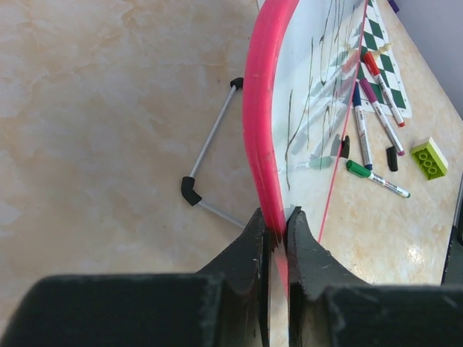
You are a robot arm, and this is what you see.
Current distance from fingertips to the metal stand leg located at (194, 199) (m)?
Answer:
About 0.148m straight-line.
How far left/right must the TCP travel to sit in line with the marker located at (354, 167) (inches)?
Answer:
It's 4.0in right.
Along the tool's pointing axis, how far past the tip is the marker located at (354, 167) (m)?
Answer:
Approximately 0.208m.
